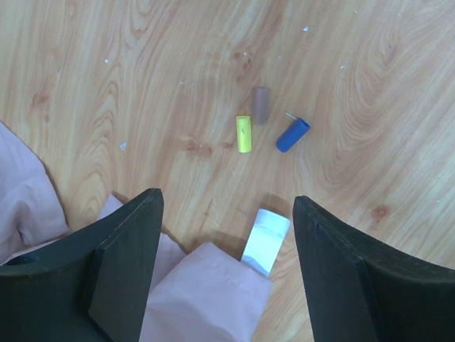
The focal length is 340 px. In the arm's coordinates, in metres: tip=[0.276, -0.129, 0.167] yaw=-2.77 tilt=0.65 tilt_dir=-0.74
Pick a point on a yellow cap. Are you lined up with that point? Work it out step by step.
Yellow cap: at (243, 121)
Going straight down, the gripper lands at: (286, 129)
Gap right in the image ≈ -0.036 m
Gap up in the image ≈ 0.005 m
Image right, in the arm's axes = (cos(yaw), sin(yaw)) = (cos(-2.77), sin(-2.77)) = (-0.932, -0.363)
Image up, in the arm's axes = (-sin(yaw), cos(yaw)) = (0.363, -0.932)
Move = gap right · image right + gap up · image up = -0.036 · (-0.932, -0.363) + 0.005 · (0.363, -0.932) = (0.035, 0.008) m
New position = tip + move = (0.276, -0.129) + (0.035, 0.008) = (0.311, -0.121) m
Length of the move = √(0.035² + 0.008²) = 0.036 m
Lined up (within 0.02 m)? 0.036 ≥ 0.02, so no
